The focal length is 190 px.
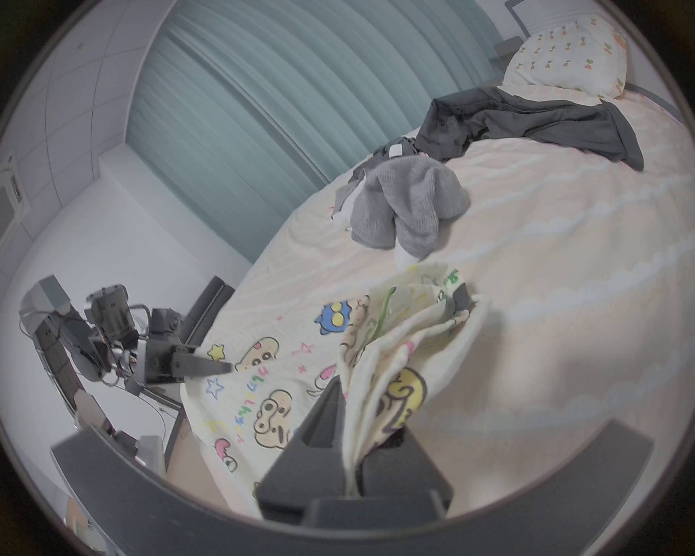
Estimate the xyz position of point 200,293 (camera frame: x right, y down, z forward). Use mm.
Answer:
(-1879, 185, 2014)

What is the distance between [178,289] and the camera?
181.4 cm

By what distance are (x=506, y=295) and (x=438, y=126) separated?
38.7cm

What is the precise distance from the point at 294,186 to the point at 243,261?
136.3 centimetres

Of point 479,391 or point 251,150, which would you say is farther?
point 251,150

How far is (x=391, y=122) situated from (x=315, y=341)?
4.801ft

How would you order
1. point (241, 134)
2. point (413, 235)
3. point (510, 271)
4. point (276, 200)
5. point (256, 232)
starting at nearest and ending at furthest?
point (510, 271) < point (413, 235) < point (241, 134) < point (276, 200) < point (256, 232)

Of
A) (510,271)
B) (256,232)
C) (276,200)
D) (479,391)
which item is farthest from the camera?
(256,232)

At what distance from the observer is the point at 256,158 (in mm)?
1370

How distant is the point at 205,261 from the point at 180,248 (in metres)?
0.361

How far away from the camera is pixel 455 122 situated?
0.292 m

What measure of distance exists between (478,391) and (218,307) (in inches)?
98.20

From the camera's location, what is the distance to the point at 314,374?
159mm

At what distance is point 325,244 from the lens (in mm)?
444

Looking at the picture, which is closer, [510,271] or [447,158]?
[510,271]

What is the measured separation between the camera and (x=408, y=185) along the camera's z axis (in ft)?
0.652

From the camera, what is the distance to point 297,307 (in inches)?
13.35

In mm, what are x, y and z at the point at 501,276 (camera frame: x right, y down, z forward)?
(133, -2, 132)

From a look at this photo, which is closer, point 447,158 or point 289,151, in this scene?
point 447,158

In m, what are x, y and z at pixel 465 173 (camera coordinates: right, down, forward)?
(0.205, -0.183, 0.265)

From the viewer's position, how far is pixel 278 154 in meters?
1.337

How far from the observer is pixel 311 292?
1.107 ft

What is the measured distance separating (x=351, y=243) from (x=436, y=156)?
0.262 meters
